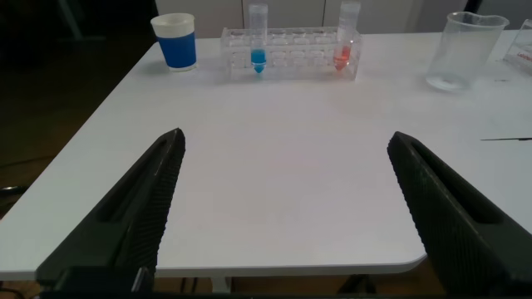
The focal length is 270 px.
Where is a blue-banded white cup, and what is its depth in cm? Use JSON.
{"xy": [172, 25], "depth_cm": 46.3}
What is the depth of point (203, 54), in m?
0.589
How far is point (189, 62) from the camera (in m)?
0.522
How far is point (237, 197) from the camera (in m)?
0.288
